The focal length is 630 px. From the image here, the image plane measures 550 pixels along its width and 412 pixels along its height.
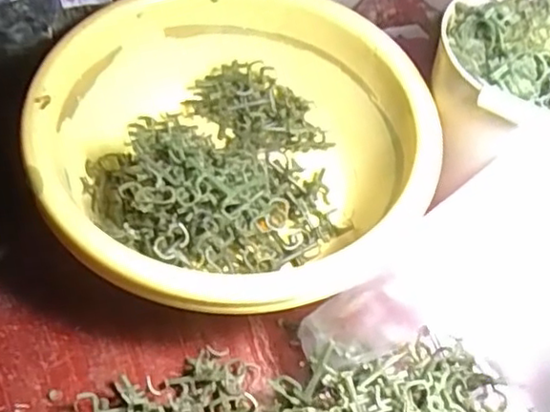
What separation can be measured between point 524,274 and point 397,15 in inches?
10.60

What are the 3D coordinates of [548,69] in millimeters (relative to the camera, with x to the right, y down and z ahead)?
(144, -73, 345)

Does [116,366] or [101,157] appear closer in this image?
[116,366]

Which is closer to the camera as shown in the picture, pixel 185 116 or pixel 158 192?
pixel 158 192

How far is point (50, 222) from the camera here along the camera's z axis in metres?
0.32

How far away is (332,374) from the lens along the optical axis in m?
0.32

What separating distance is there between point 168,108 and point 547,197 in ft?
0.82

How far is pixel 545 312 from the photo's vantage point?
377 mm

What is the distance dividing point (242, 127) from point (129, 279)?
0.17 metres

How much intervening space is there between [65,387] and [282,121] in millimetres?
214

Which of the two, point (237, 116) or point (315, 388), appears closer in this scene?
point (315, 388)

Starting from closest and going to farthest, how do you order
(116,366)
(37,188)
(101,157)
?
1. (37,188)
2. (116,366)
3. (101,157)

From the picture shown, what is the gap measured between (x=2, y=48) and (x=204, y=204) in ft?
0.67

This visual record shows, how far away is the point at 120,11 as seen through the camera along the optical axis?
39.8 cm

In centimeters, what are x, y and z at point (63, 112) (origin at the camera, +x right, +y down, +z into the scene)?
(-12.7, -5.6, 37.3)

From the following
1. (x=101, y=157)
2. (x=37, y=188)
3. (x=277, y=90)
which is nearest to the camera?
(x=37, y=188)

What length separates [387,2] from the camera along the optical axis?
0.55m

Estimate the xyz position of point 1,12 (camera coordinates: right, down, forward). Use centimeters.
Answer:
(-18.6, -13.1, 42.0)

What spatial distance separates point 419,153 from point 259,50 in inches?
6.02

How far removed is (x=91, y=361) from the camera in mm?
354

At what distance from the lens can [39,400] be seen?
0.34 meters

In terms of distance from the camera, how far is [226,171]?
0.36 meters

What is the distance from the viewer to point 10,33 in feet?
1.38
